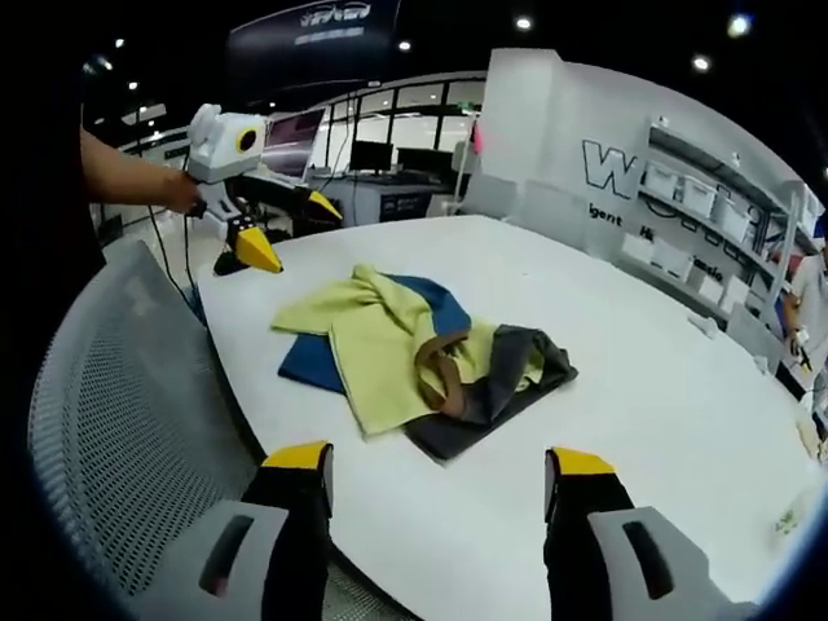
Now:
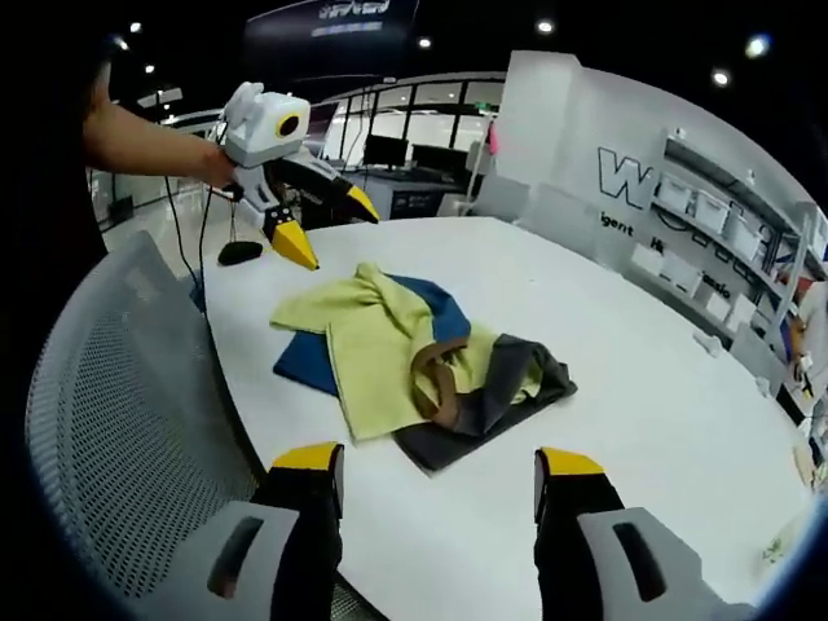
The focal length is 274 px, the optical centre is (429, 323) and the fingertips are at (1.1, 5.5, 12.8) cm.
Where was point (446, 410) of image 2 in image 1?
[453, 401]
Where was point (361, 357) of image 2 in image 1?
[365, 355]
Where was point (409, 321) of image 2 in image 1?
[409, 318]
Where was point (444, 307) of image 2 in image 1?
[442, 302]
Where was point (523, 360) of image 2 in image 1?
[524, 347]
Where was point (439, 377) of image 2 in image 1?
[443, 369]
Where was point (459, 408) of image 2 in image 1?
[465, 398]
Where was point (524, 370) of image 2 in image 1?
[526, 357]
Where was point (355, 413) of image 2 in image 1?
[363, 409]
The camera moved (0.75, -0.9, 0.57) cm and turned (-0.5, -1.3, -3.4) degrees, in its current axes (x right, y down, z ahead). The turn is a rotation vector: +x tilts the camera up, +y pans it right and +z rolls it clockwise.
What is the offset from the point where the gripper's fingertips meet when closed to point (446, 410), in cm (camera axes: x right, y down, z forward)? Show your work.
Match in image 1: (453, 401)
Lens distortion: too large to triangulate
Depth ≈ 24.0 cm
Right of the camera ≈ 1.6 cm
Down from the camera ≈ 7.9 cm
From the fingertips = (right, down, depth) - fingertips = (1.6, 7.9, 24.0) - (1.1, 5.5, 12.8) = (0.5, 2.4, 11.2) cm
Between the fingers? no
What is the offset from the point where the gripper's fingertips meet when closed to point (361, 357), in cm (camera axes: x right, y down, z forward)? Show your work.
Match in image 1: (365, 355)
Lens distortion: small
Corrected for the turn = (365, 355) rotated by (0.5, 1.3, 3.4) degrees = (370, 349)
Shift in x = 370 - 361 = 9 px, too small to triangulate
Depth ≈ 28.9 cm
Right of the camera ≈ -7.4 cm
Down from the camera ≈ 3.7 cm
From the fingertips = (right, down, depth) - fingertips = (-7.4, 3.7, 28.9) - (1.1, 5.5, 12.8) = (-8.5, -1.8, 16.1) cm
Between the fingers? no
